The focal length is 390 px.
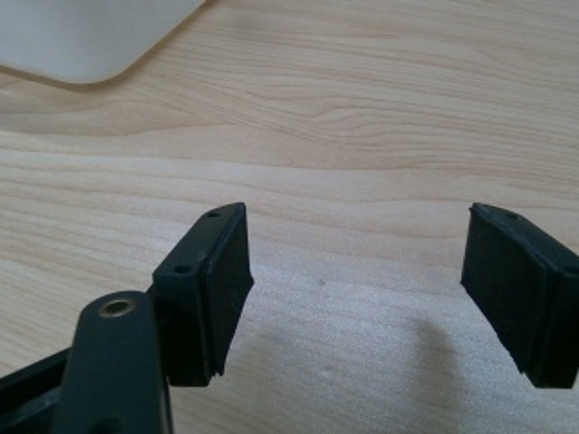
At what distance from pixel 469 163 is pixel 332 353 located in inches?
3.70

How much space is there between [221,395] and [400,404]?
0.047m

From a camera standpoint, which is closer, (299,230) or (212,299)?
(212,299)

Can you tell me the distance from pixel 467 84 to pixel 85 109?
0.177 metres

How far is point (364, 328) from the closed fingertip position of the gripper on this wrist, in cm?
2.7

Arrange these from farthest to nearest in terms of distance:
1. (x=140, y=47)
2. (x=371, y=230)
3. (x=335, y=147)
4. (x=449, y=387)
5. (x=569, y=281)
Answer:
(x=140, y=47)
(x=335, y=147)
(x=371, y=230)
(x=449, y=387)
(x=569, y=281)

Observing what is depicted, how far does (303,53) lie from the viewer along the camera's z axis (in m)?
0.204

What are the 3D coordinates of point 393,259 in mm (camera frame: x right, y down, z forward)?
(34, 14, 127)

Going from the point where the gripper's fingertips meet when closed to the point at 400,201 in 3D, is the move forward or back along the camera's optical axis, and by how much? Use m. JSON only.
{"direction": "forward", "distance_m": 0.030}

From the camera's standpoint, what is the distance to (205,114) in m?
0.178

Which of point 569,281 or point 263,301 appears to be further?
point 263,301

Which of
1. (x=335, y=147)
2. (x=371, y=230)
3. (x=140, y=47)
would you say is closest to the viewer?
(x=371, y=230)

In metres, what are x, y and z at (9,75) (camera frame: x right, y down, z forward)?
(-0.135, -0.069, 0.202)

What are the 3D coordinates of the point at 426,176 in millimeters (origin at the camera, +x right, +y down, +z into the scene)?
(53, -16, 149)

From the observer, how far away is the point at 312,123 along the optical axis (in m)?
0.170

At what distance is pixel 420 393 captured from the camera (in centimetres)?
10.2

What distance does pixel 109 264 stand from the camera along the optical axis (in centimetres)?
13.3

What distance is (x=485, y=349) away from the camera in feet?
0.352

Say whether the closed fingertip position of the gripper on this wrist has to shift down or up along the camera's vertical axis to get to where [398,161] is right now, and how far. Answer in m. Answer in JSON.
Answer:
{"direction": "up", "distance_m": 0.028}

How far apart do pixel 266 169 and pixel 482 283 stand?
92 mm

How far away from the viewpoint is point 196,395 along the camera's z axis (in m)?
0.106

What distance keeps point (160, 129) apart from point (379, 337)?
12.4cm

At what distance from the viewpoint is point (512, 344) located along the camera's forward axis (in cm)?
7.6

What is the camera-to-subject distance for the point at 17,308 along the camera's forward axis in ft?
0.412

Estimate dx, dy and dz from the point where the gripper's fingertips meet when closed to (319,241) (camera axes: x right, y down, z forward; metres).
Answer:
(-0.008, 0.002, 0.022)

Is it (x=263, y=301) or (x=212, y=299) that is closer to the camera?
(x=212, y=299)
